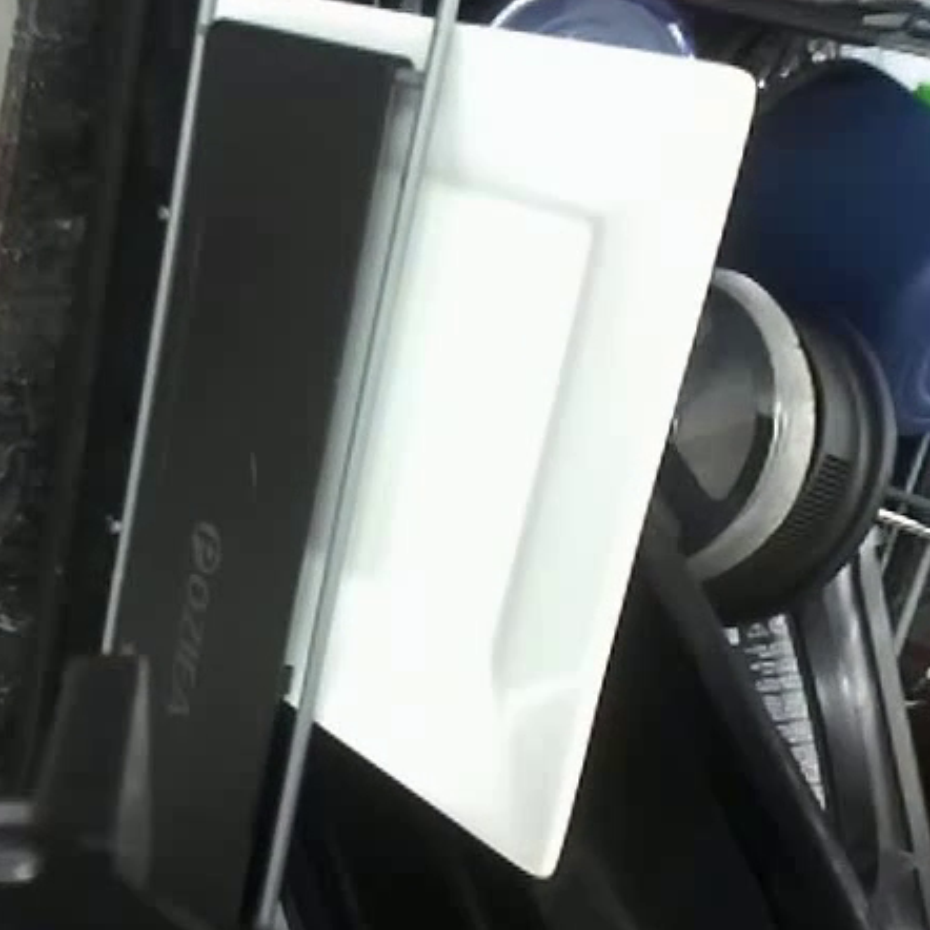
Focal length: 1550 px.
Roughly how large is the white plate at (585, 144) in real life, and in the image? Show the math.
Real size ≈ 18.0 cm
Edge pixels: (417, 793), (609, 49)
Size in the image = √((609 - 417)² + (793 - 49)²) = 768 px
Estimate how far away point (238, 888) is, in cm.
44.5
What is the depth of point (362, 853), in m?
0.431
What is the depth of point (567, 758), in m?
0.347
